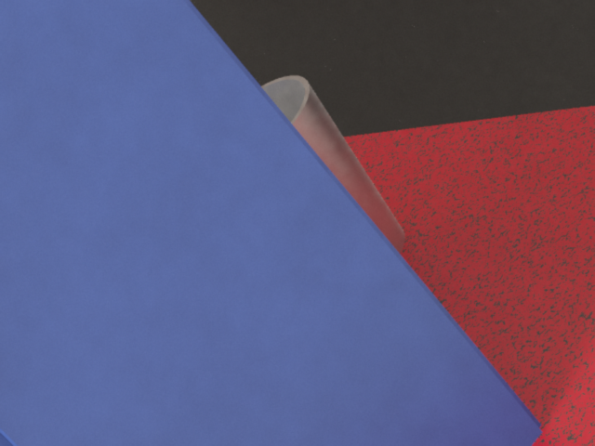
Out of the point at <313, 290> and the point at <555, 165>, closest to the camera is the point at <313, 290>.
Seen from the camera, the point at <454, 188> lies at a depth of 125.6 centimeters.
The image puts the point at <265, 349> at a depth of 95.1 centimeters.
As the crow flies, the point at <333, 304> to the point at <492, 442> is 11.4 centimeters.
From the look of it, the point at <272, 239> is 94.7 centimeters from the camera.
Measured from the camera, the point at <492, 442> is 102.0 centimeters away.
The distance from the camera to the point at <333, 304> is 96.7 centimeters.
